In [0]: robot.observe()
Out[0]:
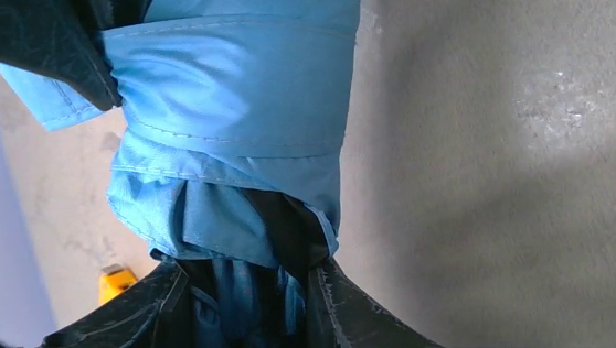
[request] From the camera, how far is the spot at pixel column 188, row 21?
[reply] 4 in.
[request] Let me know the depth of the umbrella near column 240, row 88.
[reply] 4 in.
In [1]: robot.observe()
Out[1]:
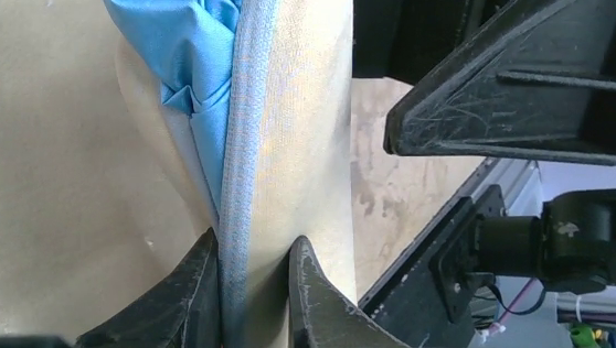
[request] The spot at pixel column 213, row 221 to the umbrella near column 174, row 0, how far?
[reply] 2 in.
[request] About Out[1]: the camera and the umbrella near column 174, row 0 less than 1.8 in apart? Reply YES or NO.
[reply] NO.
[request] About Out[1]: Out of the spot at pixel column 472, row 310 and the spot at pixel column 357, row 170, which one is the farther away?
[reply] The spot at pixel column 472, row 310.
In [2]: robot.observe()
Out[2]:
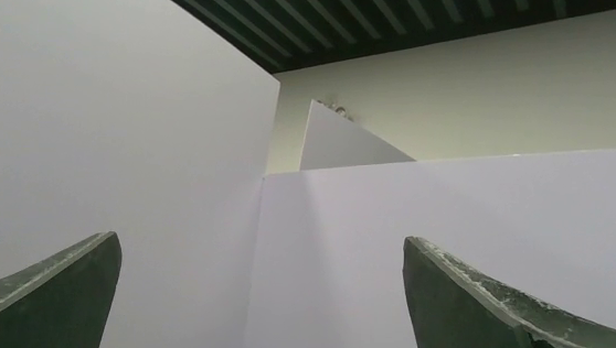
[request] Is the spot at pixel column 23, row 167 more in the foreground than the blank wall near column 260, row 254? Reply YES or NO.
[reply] YES.
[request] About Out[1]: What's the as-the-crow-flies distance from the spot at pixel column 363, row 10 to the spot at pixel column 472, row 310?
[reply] 15 in.
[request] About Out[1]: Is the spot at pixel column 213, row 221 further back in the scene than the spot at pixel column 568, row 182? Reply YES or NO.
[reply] NO.
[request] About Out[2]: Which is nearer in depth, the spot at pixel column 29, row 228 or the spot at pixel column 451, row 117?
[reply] The spot at pixel column 29, row 228.
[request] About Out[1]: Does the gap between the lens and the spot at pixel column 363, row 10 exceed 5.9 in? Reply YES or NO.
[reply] YES.
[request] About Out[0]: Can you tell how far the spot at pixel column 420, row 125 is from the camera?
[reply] 6 in.
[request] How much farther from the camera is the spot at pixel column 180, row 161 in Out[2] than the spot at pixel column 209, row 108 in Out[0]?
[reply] 35 in.
